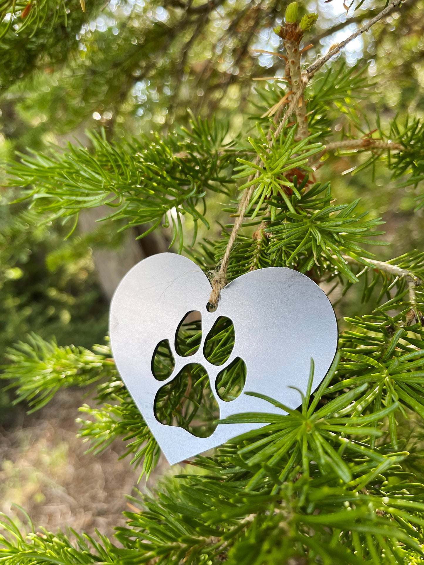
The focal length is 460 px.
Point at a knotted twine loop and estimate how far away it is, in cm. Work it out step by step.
Position in the image: (243, 208)
Endpoints: (209, 303), (302, 82)
Span in pixels = √((302 - 209)² + (303 - 82)²) = 240 px
True span ≈ 8.6 cm
Depth = focal length · true span / span in pixels = 460 · 8.6 / 240 = 16.5 cm
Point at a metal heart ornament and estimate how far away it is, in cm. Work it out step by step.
Position in the image: (259, 339)
Endpoints: (110, 338), (336, 339)
Span in pixels = √((336 - 110)² + (339 - 338)²) = 226 px
True span ≈ 8.1 cm
Depth = focal length · true span / span in pixels = 460 · 8.1 / 226 = 16.5 cm
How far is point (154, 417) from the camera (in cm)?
17.3
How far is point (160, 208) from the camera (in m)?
0.176
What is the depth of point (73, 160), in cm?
17.9
